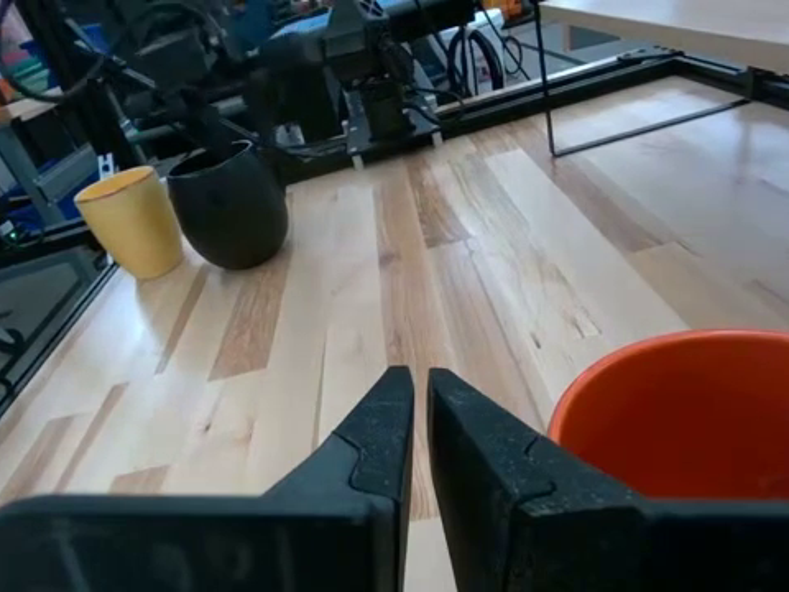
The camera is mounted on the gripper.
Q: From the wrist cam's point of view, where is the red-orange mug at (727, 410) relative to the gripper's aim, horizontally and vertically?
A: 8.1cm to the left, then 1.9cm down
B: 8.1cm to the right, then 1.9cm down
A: B: 8.1cm to the right, then 1.9cm down
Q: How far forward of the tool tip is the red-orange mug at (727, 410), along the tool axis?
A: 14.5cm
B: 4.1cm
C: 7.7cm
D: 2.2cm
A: D: 2.2cm
